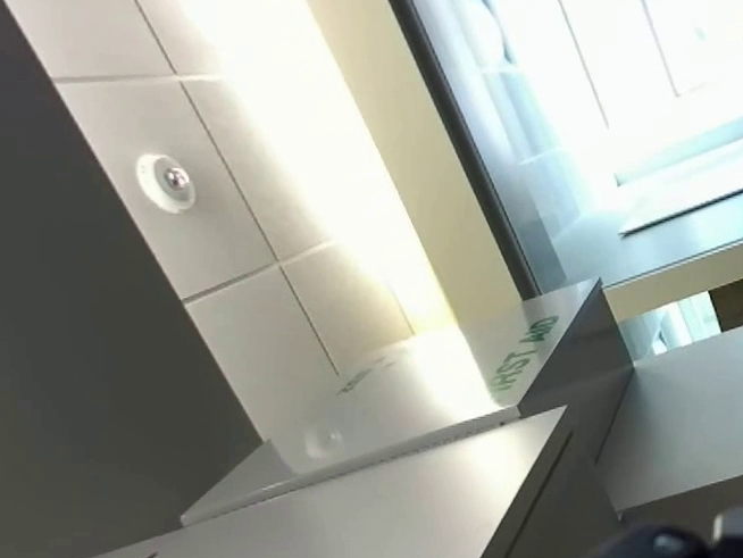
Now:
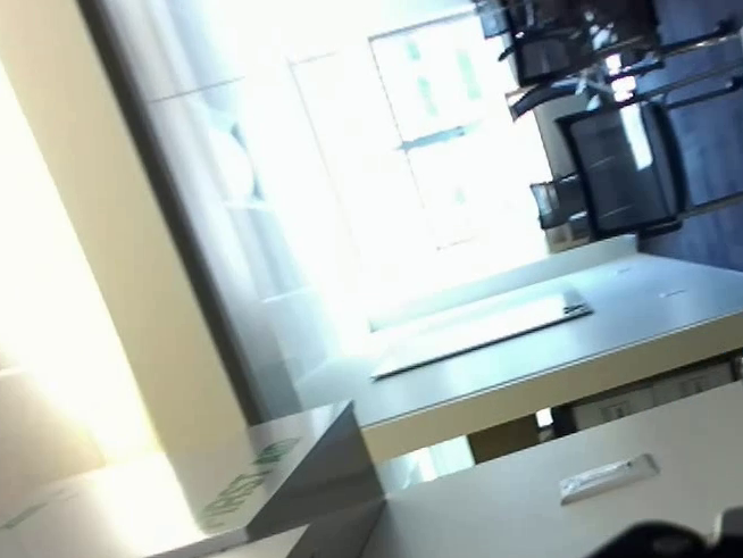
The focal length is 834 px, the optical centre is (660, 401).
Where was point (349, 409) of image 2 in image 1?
[597, 287]
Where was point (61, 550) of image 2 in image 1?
[386, 414]
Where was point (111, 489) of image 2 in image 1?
[419, 358]
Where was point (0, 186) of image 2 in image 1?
[305, 78]
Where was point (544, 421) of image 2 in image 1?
out of view
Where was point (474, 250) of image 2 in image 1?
[714, 95]
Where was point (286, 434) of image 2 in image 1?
[547, 313]
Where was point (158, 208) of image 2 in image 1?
[428, 86]
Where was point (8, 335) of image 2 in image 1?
[324, 212]
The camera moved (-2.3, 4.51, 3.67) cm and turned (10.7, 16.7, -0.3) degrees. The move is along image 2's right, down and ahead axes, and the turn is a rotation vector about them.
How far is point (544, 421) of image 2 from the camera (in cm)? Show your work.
Match in image 1: out of view, so can't triangulate
Depth ≈ 323.9 cm
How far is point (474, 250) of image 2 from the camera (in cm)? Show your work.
Match in image 1: (714, 95)
Lens distortion: small
Corrected for the turn = (714, 95) rotated by (-10.7, -16.7, 0.3) degrees = (471, 258)
Parallax in y = 258 - 250 = 8 px, too small to triangulate
Depth ≈ 525.4 cm
